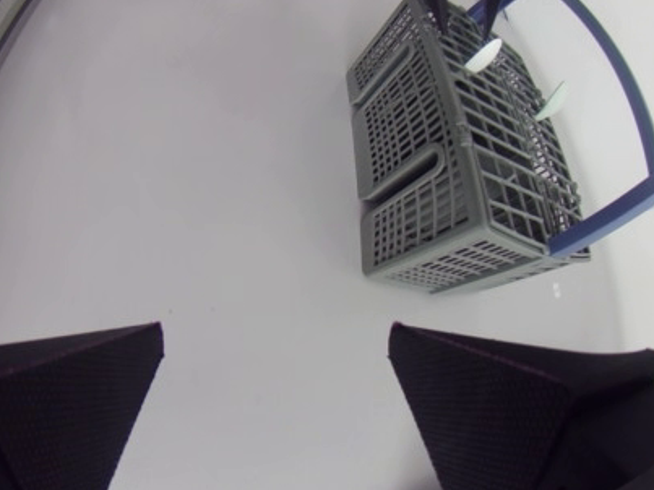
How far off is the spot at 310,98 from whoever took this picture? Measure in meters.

0.308 meters

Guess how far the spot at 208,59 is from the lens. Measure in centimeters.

27.2 centimeters

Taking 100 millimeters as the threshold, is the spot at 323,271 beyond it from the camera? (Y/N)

Y

